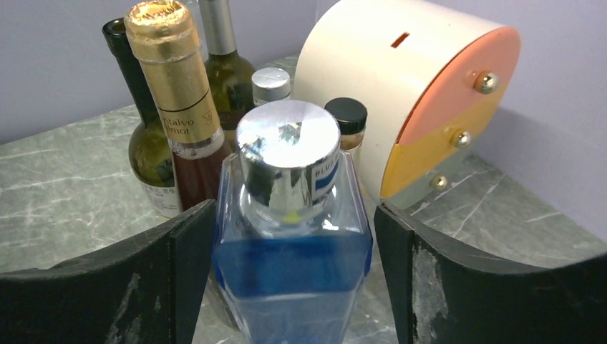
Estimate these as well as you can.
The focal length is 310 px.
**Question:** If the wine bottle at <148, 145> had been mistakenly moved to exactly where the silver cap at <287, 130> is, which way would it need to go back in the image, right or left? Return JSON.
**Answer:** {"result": "left"}

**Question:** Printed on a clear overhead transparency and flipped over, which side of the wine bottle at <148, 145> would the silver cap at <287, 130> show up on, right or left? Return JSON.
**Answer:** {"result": "left"}

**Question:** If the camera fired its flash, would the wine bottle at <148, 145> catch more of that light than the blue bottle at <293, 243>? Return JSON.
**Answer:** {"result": "no"}

